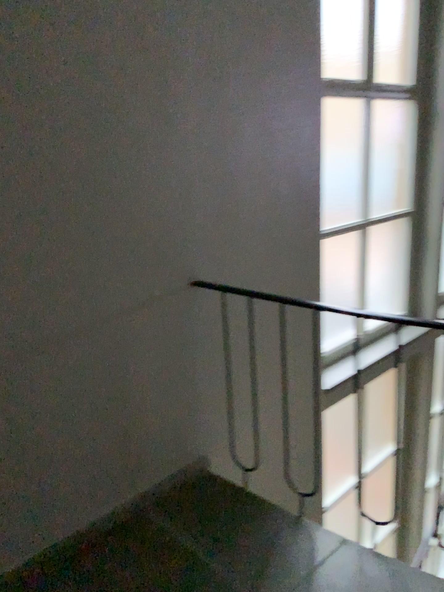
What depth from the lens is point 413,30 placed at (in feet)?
12.1

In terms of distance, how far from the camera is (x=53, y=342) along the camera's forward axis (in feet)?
5.59

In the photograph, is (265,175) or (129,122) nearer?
(129,122)

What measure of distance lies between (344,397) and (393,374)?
1143mm

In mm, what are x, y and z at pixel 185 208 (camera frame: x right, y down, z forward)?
(-147, -331, 2006)

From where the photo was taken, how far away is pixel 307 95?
2.42 meters

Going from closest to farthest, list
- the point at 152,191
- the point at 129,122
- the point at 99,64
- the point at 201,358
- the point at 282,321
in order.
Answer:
1. the point at 99,64
2. the point at 129,122
3. the point at 152,191
4. the point at 282,321
5. the point at 201,358

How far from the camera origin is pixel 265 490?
247cm

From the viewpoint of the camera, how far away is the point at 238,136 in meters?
2.14

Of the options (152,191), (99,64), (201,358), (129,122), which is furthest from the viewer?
(201,358)

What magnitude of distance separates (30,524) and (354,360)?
7.29 ft

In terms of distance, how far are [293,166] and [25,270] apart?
4.62 feet

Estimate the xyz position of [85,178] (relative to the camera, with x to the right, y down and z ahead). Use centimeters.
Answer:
(-46, -38, 169)

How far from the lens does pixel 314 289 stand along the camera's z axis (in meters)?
2.70

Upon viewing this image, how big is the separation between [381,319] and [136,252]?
128 centimetres

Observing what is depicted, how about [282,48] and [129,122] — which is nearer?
[129,122]

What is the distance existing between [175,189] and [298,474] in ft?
4.44

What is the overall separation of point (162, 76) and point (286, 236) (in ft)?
3.28

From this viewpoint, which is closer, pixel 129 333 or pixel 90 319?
pixel 90 319

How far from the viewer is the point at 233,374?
236 centimetres

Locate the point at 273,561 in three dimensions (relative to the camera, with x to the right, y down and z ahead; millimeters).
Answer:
(185, 973, 1759)

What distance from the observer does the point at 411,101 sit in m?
3.82

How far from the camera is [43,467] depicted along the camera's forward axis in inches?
69.1
